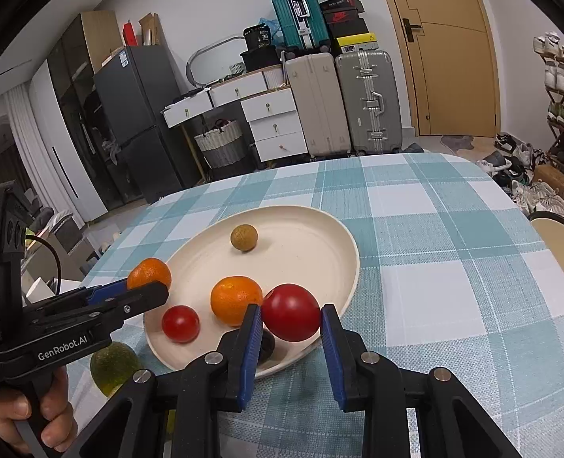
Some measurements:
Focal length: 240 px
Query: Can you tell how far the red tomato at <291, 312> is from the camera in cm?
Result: 11.2 cm
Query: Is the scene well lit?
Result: Yes, the scene is bright and evenly lit.
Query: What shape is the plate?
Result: The plate is round.
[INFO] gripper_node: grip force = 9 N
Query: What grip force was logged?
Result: The logged grip force was 9 N.
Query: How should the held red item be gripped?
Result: Grip it gently so that it isn't squashed or bruised.
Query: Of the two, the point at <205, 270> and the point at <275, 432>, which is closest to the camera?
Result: the point at <275, 432>
